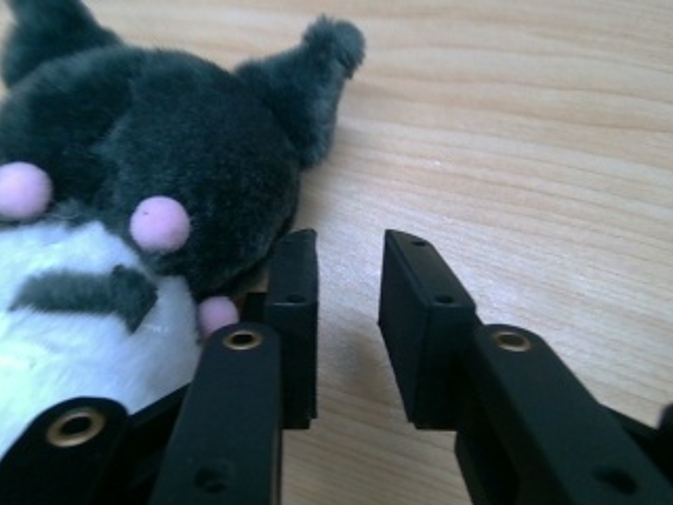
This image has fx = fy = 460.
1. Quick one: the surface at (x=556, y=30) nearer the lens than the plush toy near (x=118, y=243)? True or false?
False.
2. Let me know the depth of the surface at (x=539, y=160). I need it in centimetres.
14.9 centimeters.
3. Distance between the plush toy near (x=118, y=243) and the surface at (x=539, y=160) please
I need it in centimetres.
12.8 centimeters.
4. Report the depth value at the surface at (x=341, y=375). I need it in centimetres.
11.6 centimeters.
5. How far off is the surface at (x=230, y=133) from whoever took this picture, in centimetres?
9.5 centimeters.
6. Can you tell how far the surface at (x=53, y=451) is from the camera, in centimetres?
4.7 centimeters.
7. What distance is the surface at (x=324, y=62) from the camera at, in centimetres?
11.7 centimeters.
